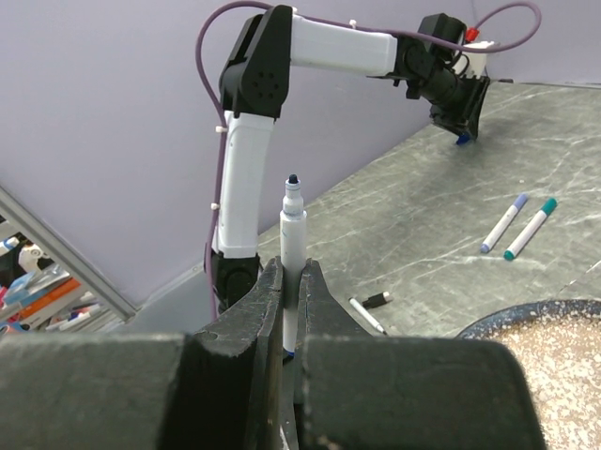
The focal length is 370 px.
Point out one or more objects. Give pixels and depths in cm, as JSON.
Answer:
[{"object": "uncapped white pen", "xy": [292, 245], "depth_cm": 12.8}]

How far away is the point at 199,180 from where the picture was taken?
76.4 centimetres

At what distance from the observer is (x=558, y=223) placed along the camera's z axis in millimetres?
494

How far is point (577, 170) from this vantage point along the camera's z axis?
1.814 feet

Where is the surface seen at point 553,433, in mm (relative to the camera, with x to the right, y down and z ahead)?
(215, 184, 319)

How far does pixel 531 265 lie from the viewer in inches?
18.29

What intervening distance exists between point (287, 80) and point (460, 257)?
338 millimetres

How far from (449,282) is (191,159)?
21.02 inches

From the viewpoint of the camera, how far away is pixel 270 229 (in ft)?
2.706

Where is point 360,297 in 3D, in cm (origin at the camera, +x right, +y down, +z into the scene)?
(7.9, 11.2, 55.1)

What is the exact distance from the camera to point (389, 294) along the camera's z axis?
0.520m

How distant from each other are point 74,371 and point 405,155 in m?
0.830

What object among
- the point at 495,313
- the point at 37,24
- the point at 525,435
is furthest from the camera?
the point at 37,24

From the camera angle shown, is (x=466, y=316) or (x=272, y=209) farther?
(x=272, y=209)

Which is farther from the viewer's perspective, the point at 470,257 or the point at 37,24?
the point at 37,24

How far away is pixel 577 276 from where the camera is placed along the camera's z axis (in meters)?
0.426

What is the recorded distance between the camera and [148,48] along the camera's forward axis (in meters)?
0.642

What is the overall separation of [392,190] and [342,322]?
0.668 meters
